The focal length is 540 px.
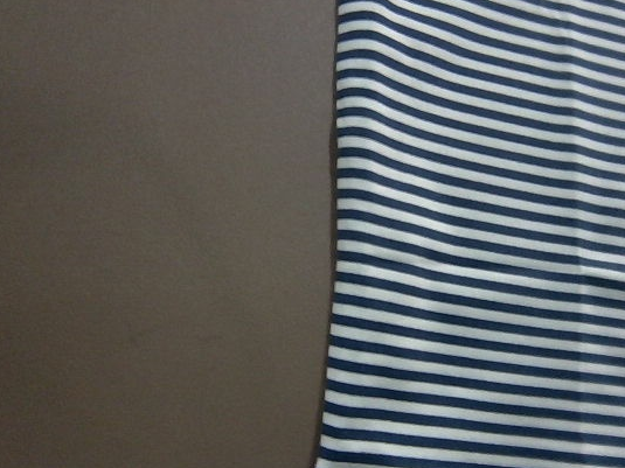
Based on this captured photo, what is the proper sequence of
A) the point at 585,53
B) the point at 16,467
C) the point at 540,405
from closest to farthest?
1. the point at 16,467
2. the point at 540,405
3. the point at 585,53

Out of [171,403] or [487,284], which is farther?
[487,284]

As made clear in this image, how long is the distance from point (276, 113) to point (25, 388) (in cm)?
10.6

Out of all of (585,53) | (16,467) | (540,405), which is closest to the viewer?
(16,467)

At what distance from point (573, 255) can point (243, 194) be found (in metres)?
0.11

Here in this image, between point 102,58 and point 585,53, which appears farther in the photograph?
point 585,53

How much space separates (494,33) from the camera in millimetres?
187

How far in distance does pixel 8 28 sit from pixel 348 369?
0.14m

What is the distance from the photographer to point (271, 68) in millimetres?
170

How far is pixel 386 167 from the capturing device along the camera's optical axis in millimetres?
171

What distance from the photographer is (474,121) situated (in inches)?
7.11

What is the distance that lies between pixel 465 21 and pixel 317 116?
6.2 centimetres

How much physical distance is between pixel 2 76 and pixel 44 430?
0.10 meters

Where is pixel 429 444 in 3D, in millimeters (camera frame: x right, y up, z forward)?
(35, -63, 163)

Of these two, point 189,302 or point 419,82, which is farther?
point 419,82

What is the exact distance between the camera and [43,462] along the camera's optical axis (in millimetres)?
145

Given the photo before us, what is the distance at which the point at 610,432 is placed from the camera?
0.568 ft

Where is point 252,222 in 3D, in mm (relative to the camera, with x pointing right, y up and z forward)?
(-18, 3, 163)

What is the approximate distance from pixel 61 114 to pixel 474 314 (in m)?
0.14

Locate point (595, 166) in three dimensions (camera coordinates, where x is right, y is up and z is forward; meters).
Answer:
(0.096, 0.023, 0.186)

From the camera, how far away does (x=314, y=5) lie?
17.6 centimetres

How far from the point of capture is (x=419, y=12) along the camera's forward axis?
0.595 ft

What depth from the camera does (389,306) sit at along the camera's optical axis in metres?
0.17
